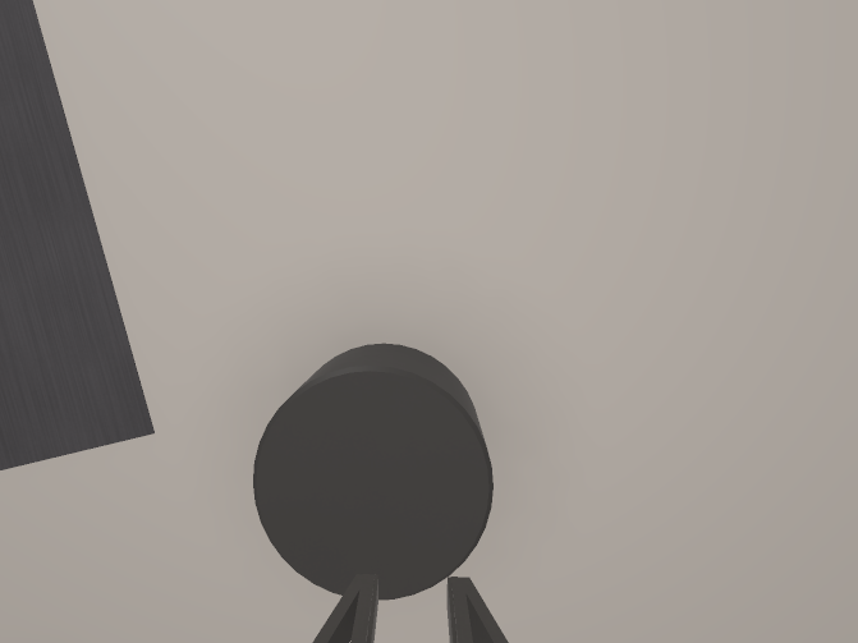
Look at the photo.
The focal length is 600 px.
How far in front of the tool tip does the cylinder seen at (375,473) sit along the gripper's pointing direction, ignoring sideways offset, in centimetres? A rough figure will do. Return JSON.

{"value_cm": 3}

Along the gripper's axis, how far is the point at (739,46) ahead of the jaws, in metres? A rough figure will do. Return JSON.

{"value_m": 0.08}

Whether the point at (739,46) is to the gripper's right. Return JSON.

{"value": true}

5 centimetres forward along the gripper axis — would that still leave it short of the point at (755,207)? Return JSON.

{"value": true}

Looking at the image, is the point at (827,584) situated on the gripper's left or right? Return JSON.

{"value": "right"}

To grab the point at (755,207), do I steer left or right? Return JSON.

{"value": "right"}

